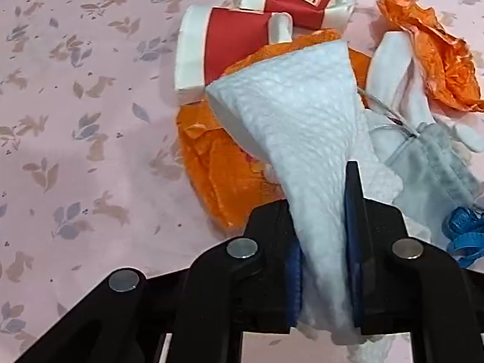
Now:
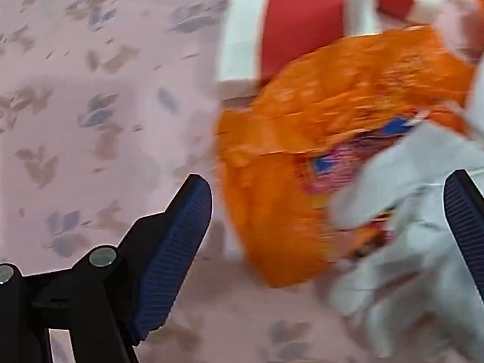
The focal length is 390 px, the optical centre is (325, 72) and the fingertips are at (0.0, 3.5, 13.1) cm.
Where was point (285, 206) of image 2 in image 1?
[232, 170]
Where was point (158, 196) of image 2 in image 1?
[139, 181]
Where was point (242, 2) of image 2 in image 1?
[188, 31]
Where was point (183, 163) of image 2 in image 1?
[156, 156]
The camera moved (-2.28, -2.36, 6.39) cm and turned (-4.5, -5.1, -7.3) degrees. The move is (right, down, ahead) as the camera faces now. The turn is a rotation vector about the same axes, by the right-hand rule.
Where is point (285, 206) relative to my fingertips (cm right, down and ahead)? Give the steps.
Match in image 1: (232, 170)
Lens distortion: small
Without the rotation = (232, 170) rotated by (4.5, 5.1, 7.3) degrees = (260, 127)
Parallax in y = 127 - 206 = -79 px
Pixels from centre = 127 - 72 = 55 px
Depth = (focal length * move down - pixels from centre * move ahead) / parallax = (390 * (-2.36) - 55 * 6.39) / (-79) = (-920.4 - 351.45) / (-79) = -1271.85 / (-79) = 16.1 cm
Right of the camera ≈ -1.7 cm
Down from the camera ≈ 5.8 cm
Offset = (right, down, depth) - fingertips = (-1.7, 5.8, 16.1) - (0.0, 3.5, 13.1) = (-1.7, 2.3, 3.0) cm
Between the fingers? no
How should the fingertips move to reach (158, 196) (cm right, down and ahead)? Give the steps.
Match in image 1: (139, 181)
Lens distortion: significant, but it mostly cancels in the depth
Without the rotation = (139, 181) rotated by (4.5, 5.1, 7.3) degrees = (173, 124)
Parallax in y = 124 - 196 = -72 px
Pixels from centre = 124 - 72 = 52 px
Depth = (focal length * move down - pixels from centre * move ahead) / parallax = (390 * (-2.36) - 52 * 6.39) / (-72) = (-920.4 - 332.28) / (-72) = -1252.68 / (-72) = 17.4 cm
Right of the camera ≈ -8.3 cm
Down from the camera ≈ 6.2 cm
Offset = (right, down, depth) - fingertips = (-8.3, 6.2, 17.4) - (0.0, 3.5, 13.1) = (-8.3, 2.7, 4.3) cm
Between the fingers? no
